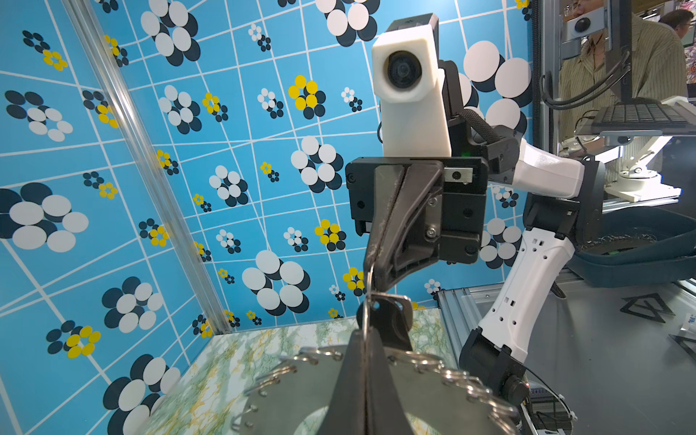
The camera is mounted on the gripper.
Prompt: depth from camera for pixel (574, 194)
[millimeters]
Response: 369 millimeters

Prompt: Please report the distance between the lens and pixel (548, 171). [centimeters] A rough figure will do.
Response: 36 centimeters

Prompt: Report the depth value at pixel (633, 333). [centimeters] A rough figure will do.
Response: 49 centimeters

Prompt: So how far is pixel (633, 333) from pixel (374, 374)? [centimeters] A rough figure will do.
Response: 71 centimeters

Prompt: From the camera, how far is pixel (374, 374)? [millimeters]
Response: 69 millimeters

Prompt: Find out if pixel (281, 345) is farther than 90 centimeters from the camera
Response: No

